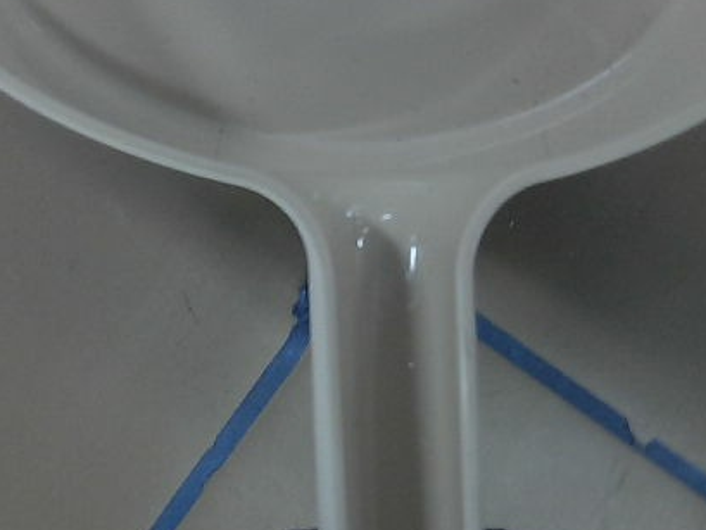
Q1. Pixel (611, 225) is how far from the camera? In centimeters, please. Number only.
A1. 36.2

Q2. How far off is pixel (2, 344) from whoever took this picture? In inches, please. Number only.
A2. 14.1

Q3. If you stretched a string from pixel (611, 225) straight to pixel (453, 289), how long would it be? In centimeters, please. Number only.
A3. 23.1

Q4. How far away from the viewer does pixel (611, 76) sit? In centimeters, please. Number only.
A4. 21.6

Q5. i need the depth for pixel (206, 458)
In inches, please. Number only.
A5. 14.4

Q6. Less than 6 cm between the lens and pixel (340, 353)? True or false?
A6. false

